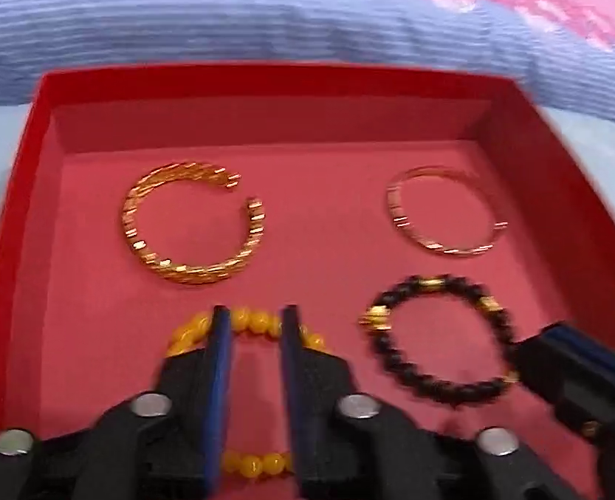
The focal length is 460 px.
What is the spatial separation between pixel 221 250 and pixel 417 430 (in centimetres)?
12.5

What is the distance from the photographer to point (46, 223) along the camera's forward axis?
0.523ft

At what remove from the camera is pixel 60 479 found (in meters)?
0.07

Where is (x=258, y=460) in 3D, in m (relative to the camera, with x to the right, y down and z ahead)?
(-0.014, 0.069, 0.136)

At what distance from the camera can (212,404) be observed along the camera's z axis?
84mm

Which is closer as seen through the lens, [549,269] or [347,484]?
[347,484]

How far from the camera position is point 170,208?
189 mm

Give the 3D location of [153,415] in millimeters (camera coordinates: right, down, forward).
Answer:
(-28, 31, 77)

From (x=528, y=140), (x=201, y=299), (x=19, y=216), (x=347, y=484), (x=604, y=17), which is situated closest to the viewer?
(x=347, y=484)

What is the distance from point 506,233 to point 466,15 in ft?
0.60

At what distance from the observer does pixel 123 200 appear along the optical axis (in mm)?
185

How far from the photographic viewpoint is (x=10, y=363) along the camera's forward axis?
113mm

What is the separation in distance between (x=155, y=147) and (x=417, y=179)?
5.20 inches

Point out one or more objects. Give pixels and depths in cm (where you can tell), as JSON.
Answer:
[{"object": "black bead bracelet", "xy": [440, 348]}, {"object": "thin rose-gold bangle", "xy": [445, 221]}, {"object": "gold open bangle", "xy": [193, 222]}, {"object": "red tray", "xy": [12, 237], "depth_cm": 12.2}, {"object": "yellow bead bracelet", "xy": [255, 463]}]

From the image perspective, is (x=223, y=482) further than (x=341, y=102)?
No

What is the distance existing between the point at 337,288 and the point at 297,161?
0.228 feet

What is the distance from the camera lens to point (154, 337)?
0.16 metres

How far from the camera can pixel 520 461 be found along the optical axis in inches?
2.59
